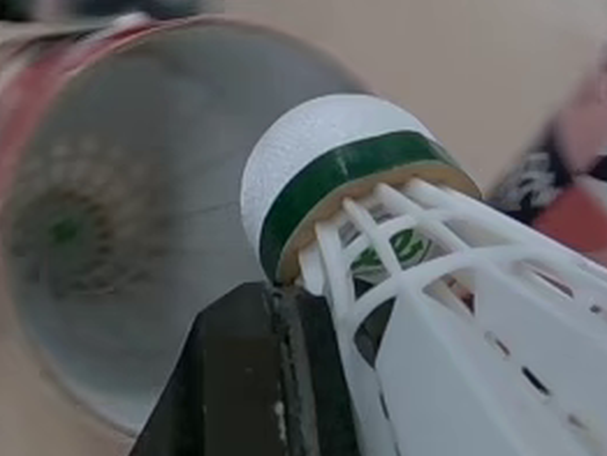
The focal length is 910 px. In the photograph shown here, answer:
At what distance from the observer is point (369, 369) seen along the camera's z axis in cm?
7.4

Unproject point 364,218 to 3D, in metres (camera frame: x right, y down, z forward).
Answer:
(0.006, -0.001, 0.090)

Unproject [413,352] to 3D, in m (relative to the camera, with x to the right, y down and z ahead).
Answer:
(0.009, 0.010, 0.072)

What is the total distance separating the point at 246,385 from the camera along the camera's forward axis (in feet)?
0.226

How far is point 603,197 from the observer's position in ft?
0.790

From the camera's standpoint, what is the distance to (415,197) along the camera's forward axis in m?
0.093

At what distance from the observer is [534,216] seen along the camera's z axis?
259 millimetres

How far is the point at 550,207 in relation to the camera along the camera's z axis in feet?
0.834

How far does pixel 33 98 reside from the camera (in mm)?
154

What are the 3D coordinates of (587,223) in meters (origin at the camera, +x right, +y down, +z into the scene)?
(0.074, -0.001, 0.246)

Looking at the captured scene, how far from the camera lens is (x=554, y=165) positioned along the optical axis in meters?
0.255

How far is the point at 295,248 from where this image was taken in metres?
0.097
